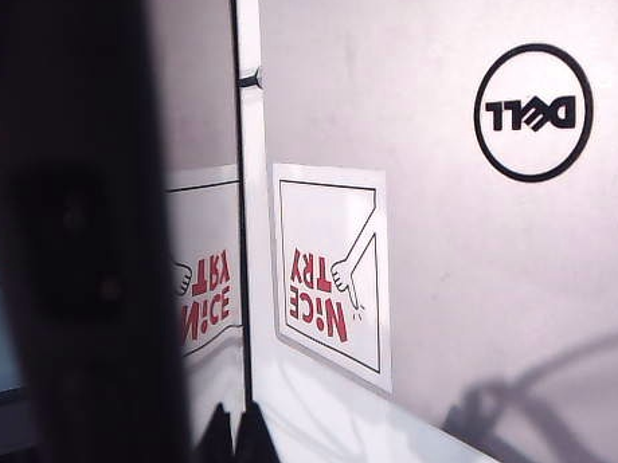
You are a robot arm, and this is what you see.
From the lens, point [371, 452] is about 0.304 metres away.
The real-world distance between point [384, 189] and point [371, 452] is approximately 0.138 metres.
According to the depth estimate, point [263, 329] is 0.379 metres from the camera.
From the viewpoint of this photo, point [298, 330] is 0.310 metres away.
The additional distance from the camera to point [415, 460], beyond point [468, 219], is 0.070 metres.
